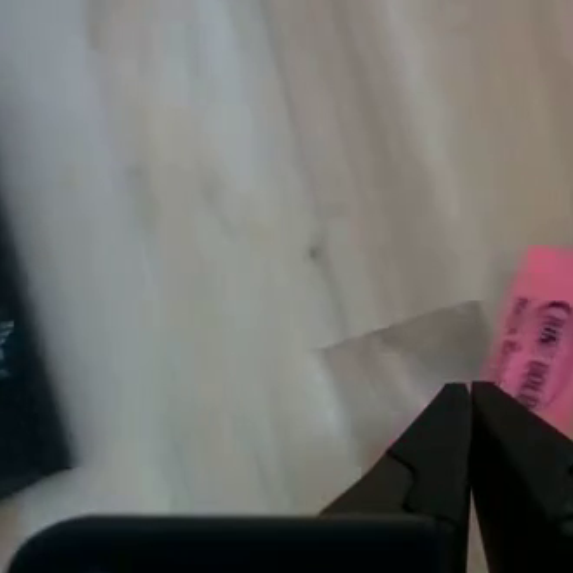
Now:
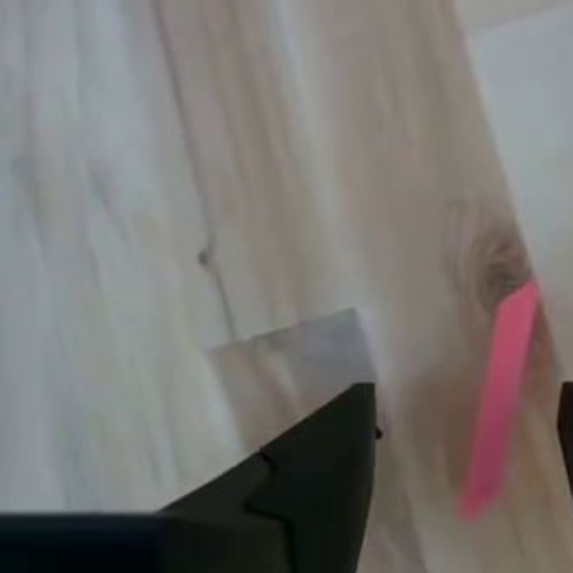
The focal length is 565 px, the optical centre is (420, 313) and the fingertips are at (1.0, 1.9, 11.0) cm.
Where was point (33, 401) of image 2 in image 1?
[140, 405]
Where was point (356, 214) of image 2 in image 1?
[475, 201]
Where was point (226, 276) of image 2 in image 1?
[337, 272]
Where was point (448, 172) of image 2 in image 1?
out of view
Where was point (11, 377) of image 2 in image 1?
[118, 381]
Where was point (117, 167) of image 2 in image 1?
[225, 168]
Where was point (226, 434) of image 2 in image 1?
[338, 437]
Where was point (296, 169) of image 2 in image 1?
[409, 159]
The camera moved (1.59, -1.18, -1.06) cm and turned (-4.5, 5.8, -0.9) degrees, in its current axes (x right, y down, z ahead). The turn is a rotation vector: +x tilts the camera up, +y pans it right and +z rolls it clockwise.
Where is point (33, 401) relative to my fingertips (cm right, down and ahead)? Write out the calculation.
Same point in image 1: (140, 405)
Lens distortion: small
With the camera's turn undone = (140, 405) rotated by (4.5, -5.8, 0.9) degrees = (67, 359)
Parallax in y = 359 − 401 = -42 px
Pixels from centre = 359 − 313 = 46 px
Depth = (focal length × move down − pixels from centre × move ahead) / parallax = (565 × (-1.18) − 46 × (-1.06)) / (-42) = (-666.7 − (-48.76)) / (-42) = -617.94 / (-42) = 14.7 cm
Right of the camera = (x − centre x) × depth / focal length = (33 − 420) × 14.7 / 565 = -10.1 cm
Down from the camera = (y − centre y) × depth / focal length = (401 − 313) × 14.7 / 565 = 2.3 cm
From the fingertips = (right, down, depth) − fingertips = (-10.1, 2.3, 14.7) − (1.0, 1.9, 11.0) = (-11.1, 0.4, 3.7) cm
Between the fingers? no
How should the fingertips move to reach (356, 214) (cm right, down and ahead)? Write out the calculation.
Same point in image 1: (475, 201)
Lens distortion: small
With the camera's turn undone = (475, 201) rotated by (4.5, -5.8, 0.9) degrees = (420, 155)
Parallax in x = 420 − 356 = 64 px
Pixels from centre = 420 − 420 = 0 px
Depth = (focal length × move right − pixels from centre × move ahead) / parallax = (565 × 1.59 − 0 × (-1.06)) / 64 = (898.35 − 0) / 64 = 898.35 / 64 = 14.0 cm
Right of the camera = (x − centre x) × depth / focal length = (356 − 420) × 14.0 / 565 = -1.6 cm
Down from the camera = (y − centre y) × depth / focal length = (214 − 313) × 14.0 / 565 = -2.5 cm
From the fingertips = (right, down, depth) − fingertips = (-1.6, -2.5, 14.0) − (1.0, 1.9, 11.0) = (-2.6, -4.4, 3.0) cm
Between the fingers? no
